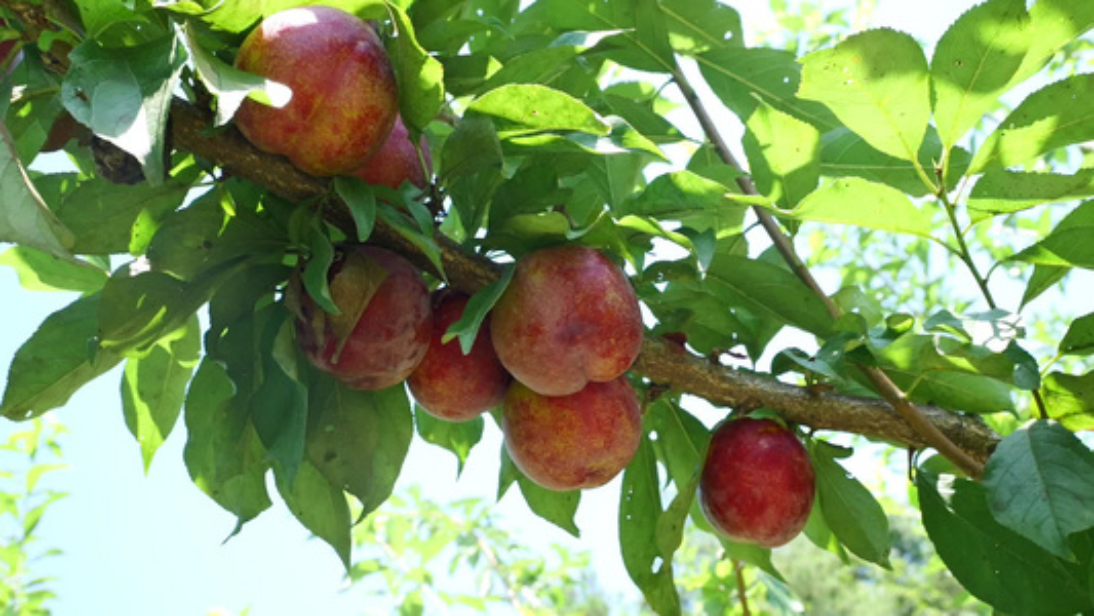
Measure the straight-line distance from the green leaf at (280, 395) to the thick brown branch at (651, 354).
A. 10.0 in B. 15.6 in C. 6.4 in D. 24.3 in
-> C
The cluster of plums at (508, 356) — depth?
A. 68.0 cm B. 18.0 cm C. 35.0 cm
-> A
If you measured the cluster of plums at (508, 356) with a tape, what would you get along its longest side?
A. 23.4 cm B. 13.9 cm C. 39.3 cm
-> B
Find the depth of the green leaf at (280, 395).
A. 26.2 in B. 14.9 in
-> A
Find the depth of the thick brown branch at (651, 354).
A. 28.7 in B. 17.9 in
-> A
